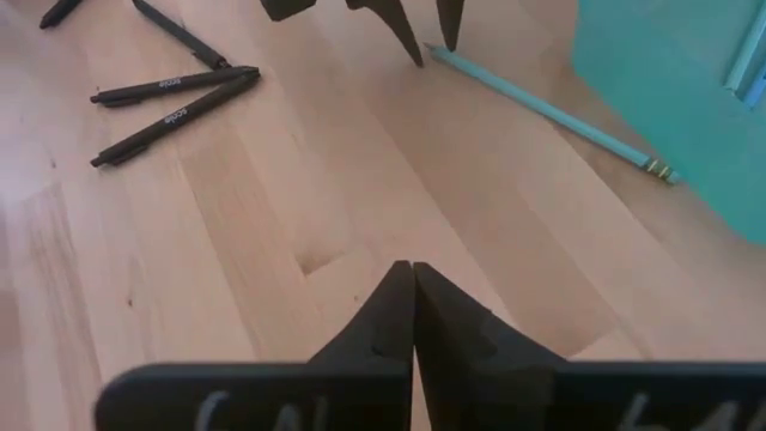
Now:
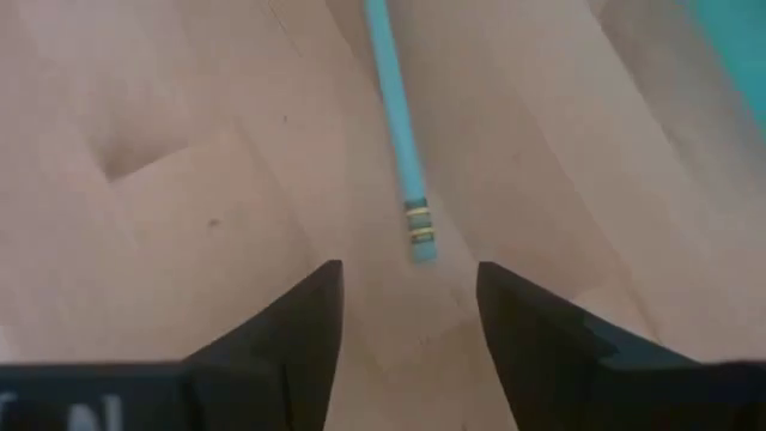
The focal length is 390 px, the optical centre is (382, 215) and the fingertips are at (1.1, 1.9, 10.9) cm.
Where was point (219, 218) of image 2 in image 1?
[358, 295]
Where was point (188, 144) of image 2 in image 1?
[344, 253]
